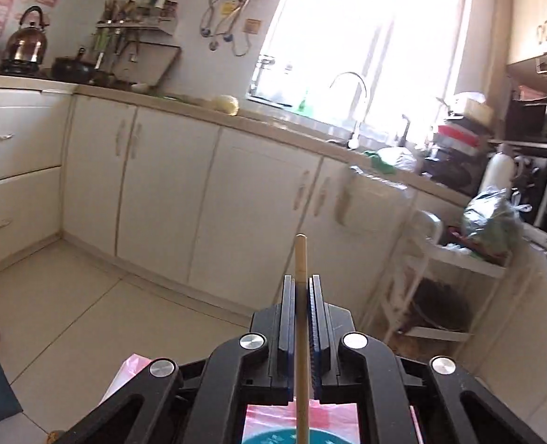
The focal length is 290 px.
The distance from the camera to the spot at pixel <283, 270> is 1096 millimeters.
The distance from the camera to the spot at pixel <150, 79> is 1331 millimeters.
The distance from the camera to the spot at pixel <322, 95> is 1453 millimeters.
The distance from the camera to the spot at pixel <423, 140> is 1445 millimeters.
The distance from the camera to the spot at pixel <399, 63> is 1365 millimeters.
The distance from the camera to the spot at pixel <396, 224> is 990 millimeters.
